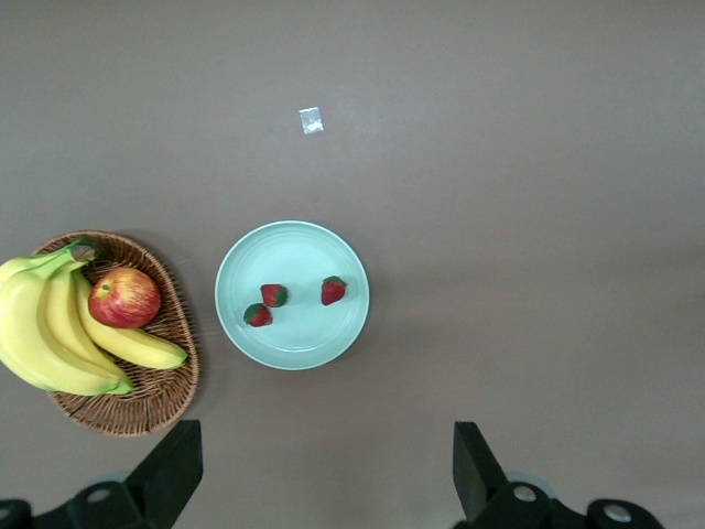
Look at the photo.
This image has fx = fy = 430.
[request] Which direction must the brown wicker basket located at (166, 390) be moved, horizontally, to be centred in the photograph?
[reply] Right.
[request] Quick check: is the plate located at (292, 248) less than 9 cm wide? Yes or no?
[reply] No.
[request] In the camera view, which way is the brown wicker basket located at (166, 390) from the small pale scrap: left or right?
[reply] Left.
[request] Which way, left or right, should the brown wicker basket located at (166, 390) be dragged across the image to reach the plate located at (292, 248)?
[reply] Right.
